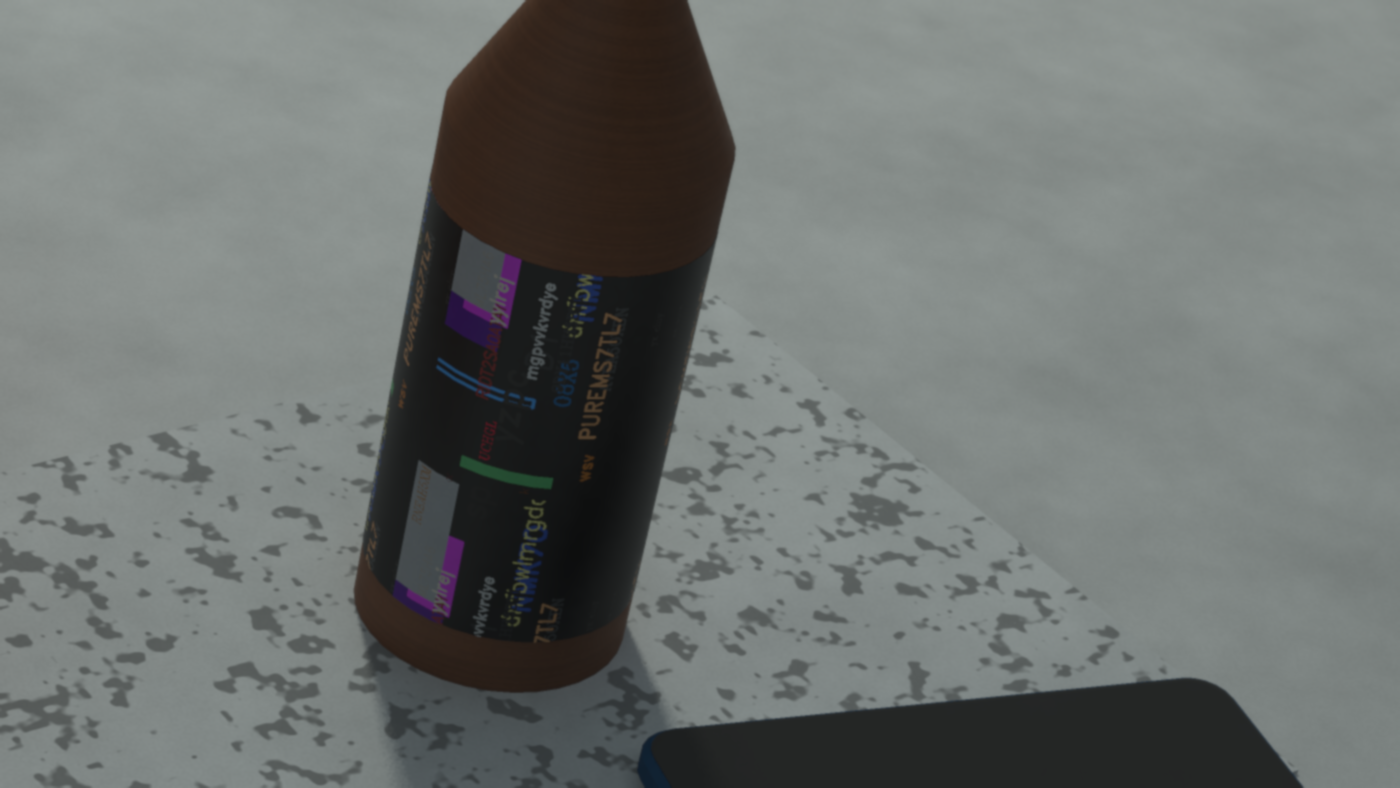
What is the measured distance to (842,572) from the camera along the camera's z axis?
96.4cm

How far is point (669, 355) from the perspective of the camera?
0.859 meters

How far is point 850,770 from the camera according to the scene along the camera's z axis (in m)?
0.881

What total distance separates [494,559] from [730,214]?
0.262 metres

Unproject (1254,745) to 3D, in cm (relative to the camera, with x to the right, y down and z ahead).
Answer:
(13.4, 8.5, 92.2)

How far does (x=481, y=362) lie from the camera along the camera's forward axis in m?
0.848

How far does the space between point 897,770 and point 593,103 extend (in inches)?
6.98

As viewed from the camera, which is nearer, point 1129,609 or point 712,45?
point 1129,609

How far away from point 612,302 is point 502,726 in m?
0.110

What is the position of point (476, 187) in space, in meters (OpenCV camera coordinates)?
(-0.049, -0.045, 0.832)

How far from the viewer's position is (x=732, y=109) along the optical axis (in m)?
1.168

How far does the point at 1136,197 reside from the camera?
1172mm

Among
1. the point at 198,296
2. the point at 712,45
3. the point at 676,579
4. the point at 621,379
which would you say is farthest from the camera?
the point at 712,45

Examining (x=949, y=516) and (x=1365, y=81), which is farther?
(x=1365, y=81)

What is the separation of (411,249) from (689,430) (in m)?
0.106

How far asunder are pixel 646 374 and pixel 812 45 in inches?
14.92

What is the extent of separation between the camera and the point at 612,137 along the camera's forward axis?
0.822 metres

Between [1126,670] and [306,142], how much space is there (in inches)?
11.81

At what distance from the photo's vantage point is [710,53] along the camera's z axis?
119.7 cm

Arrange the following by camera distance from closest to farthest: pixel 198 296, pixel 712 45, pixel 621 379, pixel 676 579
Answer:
pixel 621 379 → pixel 676 579 → pixel 198 296 → pixel 712 45

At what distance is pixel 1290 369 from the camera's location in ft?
3.611

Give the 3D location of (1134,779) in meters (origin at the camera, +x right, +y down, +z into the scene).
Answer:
(0.103, 0.091, 0.900)
